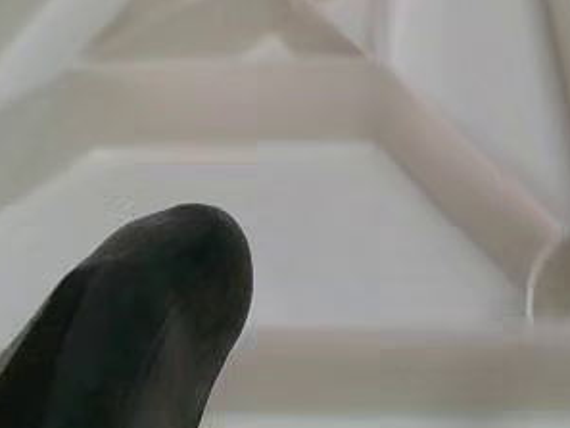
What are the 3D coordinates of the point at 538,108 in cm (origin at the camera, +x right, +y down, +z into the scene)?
(6.8, -2.8, 20.5)

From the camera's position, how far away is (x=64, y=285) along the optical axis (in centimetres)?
7.9

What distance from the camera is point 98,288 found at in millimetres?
76

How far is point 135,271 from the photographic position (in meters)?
0.080

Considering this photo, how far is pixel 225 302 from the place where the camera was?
0.095 m

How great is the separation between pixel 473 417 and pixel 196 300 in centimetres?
7.7

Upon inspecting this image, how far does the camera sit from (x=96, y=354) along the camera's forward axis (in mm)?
69

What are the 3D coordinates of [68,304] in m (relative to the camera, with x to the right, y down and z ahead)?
(-0.019, 0.008, 0.075)

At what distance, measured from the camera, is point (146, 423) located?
0.070m

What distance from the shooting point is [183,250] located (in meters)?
0.089

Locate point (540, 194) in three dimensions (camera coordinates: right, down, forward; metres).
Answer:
(0.059, -0.004, 0.176)

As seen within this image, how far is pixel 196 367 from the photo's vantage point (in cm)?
8.5

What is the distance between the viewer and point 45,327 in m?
0.072
